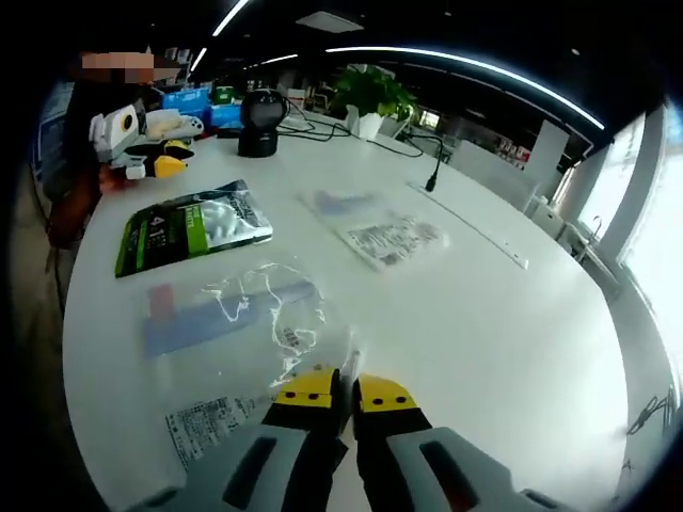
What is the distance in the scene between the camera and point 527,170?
3.559 m

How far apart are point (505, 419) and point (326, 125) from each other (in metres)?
1.109

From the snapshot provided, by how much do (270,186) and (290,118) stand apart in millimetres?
856

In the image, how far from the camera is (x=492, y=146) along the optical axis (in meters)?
3.913

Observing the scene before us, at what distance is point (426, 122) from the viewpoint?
4527 mm

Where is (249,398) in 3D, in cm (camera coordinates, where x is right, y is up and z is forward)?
(-5.6, -7.2, 9.5)

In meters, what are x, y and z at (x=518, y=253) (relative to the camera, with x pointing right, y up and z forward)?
(0.321, 0.019, 0.360)

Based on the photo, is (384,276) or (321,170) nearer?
(384,276)

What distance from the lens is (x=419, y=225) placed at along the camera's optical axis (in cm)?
29.3

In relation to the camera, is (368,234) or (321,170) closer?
(368,234)

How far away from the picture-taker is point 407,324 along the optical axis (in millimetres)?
166

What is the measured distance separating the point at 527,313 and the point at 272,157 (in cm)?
49.3

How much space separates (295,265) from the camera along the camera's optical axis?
18.2 centimetres

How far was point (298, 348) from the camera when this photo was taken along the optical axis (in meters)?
0.128

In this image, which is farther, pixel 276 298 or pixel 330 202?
pixel 330 202

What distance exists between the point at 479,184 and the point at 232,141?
0.913m

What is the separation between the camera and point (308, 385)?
8.8 centimetres

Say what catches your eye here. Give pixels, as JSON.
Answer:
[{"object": "clear sheet bag", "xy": [229, 321]}]
